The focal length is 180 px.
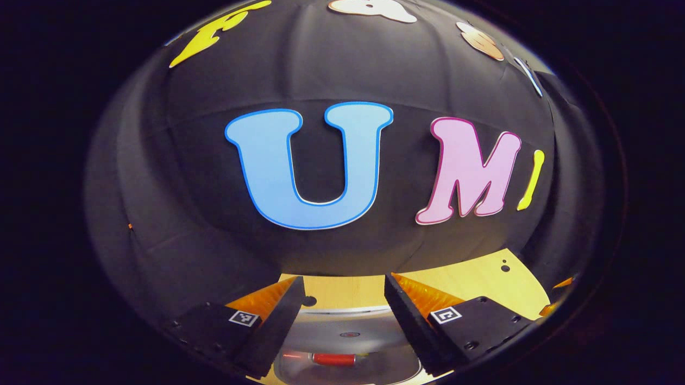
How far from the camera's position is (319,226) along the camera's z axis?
0.41 metres

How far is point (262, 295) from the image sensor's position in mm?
97

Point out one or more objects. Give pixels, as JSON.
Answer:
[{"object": "pop can", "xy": [332, 359]}]

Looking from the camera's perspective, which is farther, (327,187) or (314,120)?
(327,187)

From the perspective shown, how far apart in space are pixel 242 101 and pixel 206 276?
0.72 m

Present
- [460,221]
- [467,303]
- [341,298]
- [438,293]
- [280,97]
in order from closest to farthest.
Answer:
[467,303] < [438,293] < [280,97] < [460,221] < [341,298]

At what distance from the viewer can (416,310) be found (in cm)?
7.3

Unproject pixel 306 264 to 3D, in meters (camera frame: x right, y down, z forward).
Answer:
(-0.119, 0.266, 0.512)

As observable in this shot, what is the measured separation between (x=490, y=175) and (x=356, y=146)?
39.1 cm

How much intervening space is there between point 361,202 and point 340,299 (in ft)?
1.41

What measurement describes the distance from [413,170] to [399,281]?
0.963 ft

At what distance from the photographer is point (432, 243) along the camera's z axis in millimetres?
475

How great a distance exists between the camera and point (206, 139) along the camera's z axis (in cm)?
30.4

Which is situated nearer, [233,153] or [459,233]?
[233,153]

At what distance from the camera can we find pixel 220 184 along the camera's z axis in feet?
1.16

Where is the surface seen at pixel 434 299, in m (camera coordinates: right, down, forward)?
(0.061, 0.080, 0.082)

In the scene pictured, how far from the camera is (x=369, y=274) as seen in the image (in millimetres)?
567

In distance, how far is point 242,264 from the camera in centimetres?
49.1
